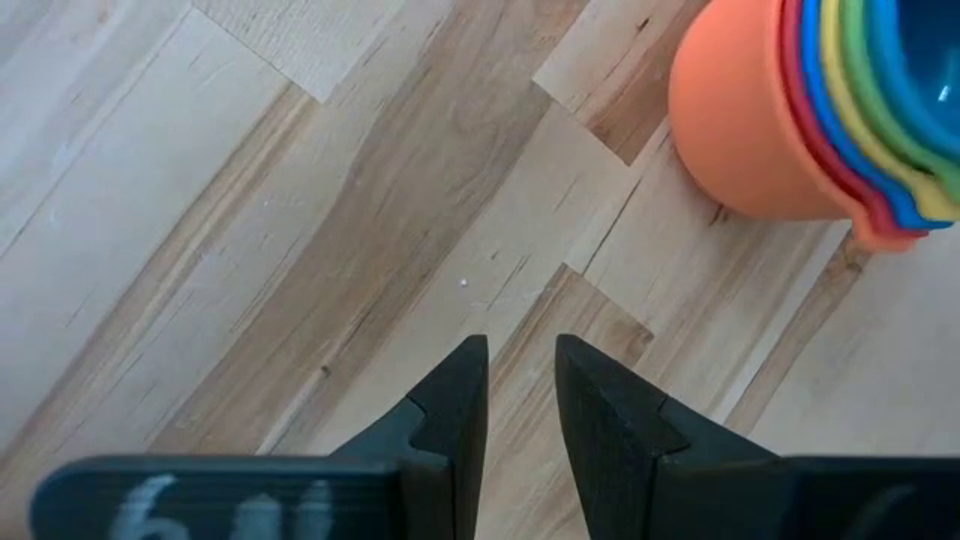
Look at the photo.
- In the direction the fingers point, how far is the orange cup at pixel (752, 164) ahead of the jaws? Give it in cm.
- Approximately 3.6 centimeters.
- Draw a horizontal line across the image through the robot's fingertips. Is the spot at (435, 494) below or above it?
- The spot at (435, 494) appears below the robot's fingertips in the image.
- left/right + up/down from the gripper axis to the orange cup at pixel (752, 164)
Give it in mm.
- It's 62 millimeters right and 39 millimeters up.
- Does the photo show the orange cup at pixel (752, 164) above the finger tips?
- Yes.
